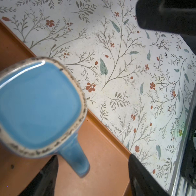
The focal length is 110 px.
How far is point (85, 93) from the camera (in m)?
0.193
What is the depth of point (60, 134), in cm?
6.5
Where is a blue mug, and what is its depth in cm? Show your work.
Location: (34, 105)
Endpoints: (31, 57), (35, 158)
Span in pixels = sqrt((35 - 31)**2 + (158 - 57)**2) = 101 px
Physical span ~ 5.3 cm
Distance = focal length * physical span / span in pixels = 110 * 5.3 / 101 = 5.8 cm
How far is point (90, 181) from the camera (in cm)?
16.4
